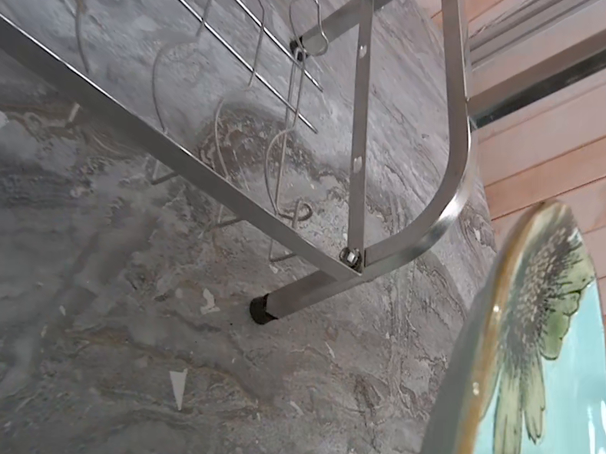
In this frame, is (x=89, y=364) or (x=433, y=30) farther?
(x=433, y=30)

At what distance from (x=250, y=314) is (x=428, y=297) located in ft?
0.793

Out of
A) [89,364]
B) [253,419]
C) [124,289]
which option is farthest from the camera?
[253,419]

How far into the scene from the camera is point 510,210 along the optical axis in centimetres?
79.6

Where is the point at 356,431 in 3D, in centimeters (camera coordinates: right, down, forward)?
(3.9, 13.9, 36.2)

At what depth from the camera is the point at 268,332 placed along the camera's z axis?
333 millimetres

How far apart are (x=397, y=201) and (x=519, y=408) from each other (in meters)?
0.402

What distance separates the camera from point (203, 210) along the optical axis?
13.09 inches

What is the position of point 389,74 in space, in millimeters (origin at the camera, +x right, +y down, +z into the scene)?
(101, -158, 603)

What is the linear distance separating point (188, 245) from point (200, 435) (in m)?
0.099

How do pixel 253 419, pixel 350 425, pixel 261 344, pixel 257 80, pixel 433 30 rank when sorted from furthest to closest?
pixel 433 30, pixel 257 80, pixel 350 425, pixel 261 344, pixel 253 419

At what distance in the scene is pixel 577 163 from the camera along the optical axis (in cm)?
73.8

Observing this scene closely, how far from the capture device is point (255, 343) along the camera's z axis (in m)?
0.323

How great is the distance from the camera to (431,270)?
1.753 feet

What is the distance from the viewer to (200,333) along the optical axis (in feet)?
0.978

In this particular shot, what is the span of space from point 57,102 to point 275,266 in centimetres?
14.3

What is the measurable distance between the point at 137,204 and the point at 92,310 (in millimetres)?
62

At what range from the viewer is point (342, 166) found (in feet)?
1.530

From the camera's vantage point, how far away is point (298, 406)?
1.080ft

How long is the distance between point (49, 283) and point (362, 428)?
22.0cm

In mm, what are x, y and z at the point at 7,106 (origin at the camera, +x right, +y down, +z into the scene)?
(-124, -46, 270)

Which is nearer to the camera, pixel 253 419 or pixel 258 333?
pixel 253 419

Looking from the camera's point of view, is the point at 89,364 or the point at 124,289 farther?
the point at 124,289
